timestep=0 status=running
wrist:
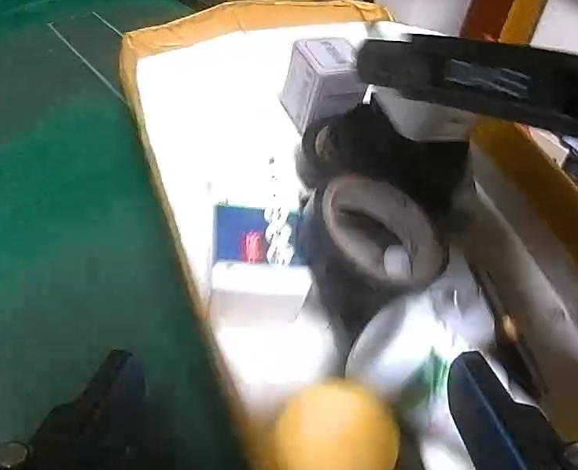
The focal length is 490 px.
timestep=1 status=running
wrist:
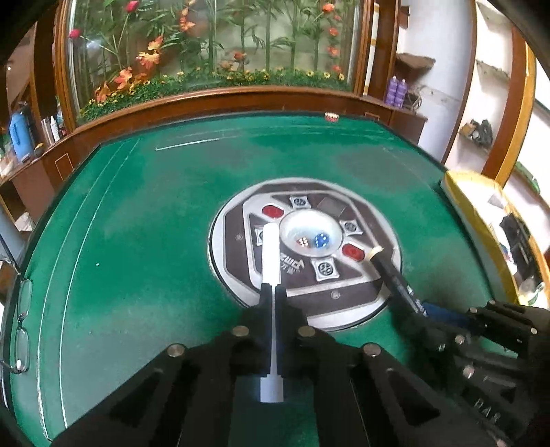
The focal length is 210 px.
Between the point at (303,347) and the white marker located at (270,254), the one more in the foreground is the point at (303,347).
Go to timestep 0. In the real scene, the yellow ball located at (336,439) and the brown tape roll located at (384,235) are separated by 0.081 metres, point to point.
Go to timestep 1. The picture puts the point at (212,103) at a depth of 0.911 metres.
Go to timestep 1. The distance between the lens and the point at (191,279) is 0.160 metres.
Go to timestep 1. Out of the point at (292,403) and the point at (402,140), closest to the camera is the point at (292,403).
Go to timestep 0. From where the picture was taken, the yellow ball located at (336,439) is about 0.133 metres away.
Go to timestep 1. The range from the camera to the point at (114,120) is 0.757 metres.
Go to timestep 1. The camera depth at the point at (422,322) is 0.107 metres.
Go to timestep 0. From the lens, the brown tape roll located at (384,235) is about 0.182 metres away.
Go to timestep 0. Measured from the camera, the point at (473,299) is 0.189 metres away.
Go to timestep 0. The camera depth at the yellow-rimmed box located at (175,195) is 0.182 metres.
